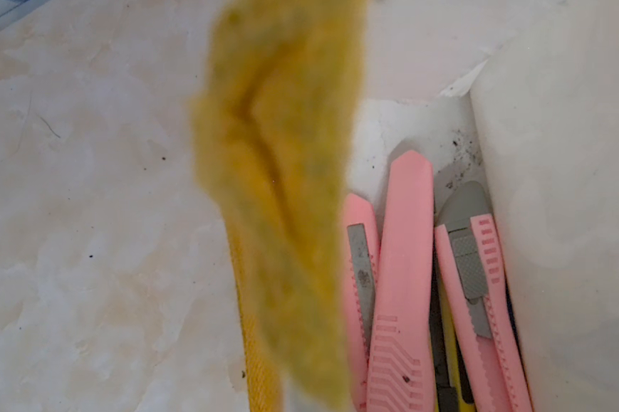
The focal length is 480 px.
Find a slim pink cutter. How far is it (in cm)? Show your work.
Pixel: (468, 235)
Opposite edges: (462, 355), (517, 344)
Span in pixels = √((517 - 462)² + (355 - 344)²) = 56 px
Actual span ≈ 2.7 cm
Depth = focal length × actual span / span in pixels = 480 × 2.7 / 56 = 23.1 cm
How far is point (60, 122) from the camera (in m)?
0.303
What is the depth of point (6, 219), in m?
0.299
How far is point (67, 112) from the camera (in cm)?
30.4
